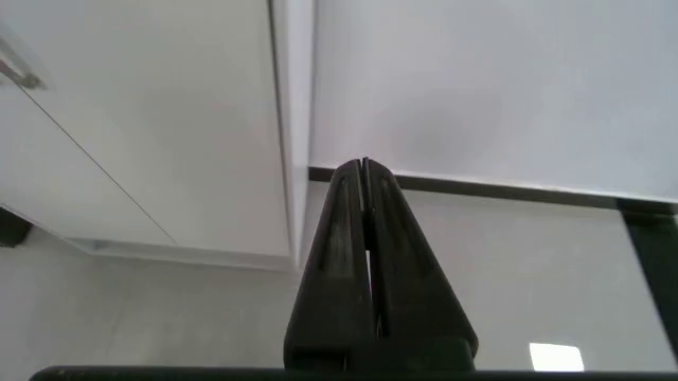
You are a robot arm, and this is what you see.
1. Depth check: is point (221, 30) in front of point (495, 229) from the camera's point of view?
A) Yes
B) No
A
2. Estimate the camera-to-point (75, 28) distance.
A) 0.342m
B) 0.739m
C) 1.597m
A
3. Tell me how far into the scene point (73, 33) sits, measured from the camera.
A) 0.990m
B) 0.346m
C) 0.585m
B
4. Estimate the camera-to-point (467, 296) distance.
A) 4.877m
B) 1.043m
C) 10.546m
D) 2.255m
B
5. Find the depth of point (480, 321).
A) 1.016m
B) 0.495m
A
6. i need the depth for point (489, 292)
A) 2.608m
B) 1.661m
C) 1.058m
C
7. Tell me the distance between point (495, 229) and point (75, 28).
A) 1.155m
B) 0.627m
A
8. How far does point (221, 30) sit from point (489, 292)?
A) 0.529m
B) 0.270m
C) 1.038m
C
